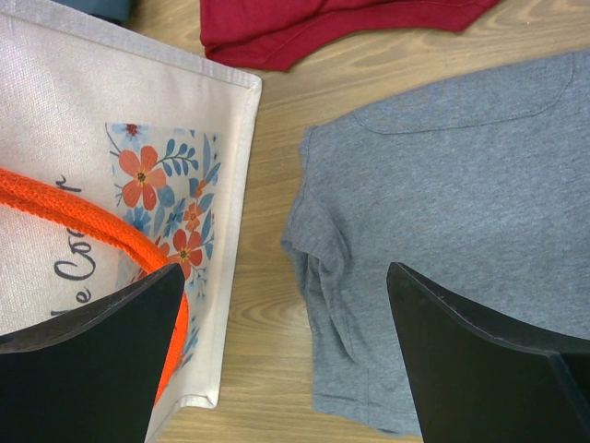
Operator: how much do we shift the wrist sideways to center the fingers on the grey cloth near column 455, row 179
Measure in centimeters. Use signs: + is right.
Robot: 12.2
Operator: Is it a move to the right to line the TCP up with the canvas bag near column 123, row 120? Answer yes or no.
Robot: No.
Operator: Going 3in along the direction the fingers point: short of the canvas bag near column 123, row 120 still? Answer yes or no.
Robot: Yes.
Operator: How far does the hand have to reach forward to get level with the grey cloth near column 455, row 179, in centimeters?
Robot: 11.1
